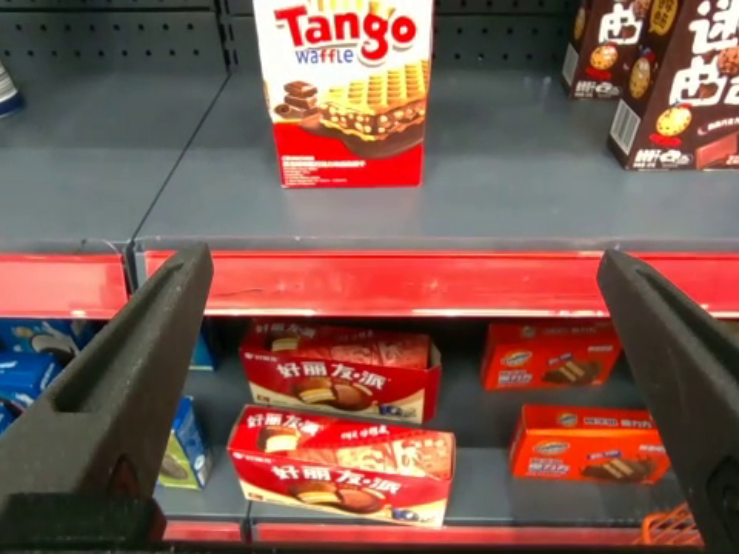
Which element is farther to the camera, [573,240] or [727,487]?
[573,240]

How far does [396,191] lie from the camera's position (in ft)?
1.107

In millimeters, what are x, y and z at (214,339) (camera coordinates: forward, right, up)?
(750, -230, -93)

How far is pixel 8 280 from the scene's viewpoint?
1.027 feet

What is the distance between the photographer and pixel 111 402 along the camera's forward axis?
0.076 meters

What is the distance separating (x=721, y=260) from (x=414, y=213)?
0.183m

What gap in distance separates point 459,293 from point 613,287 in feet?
0.598

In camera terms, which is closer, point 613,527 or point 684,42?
point 684,42

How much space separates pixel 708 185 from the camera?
1.113 feet

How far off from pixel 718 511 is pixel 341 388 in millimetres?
567

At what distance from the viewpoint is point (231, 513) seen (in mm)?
583

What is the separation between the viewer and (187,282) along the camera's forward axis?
105 mm

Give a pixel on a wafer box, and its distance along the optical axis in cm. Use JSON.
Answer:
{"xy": [350, 93], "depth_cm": 30.0}

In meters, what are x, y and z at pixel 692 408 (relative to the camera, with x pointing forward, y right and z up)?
(0.086, 0.056, -0.023)

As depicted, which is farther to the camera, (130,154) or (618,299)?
(130,154)

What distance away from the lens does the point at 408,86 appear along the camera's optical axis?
297mm

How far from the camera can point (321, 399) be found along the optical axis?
0.649 metres

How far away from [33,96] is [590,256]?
1.658 feet
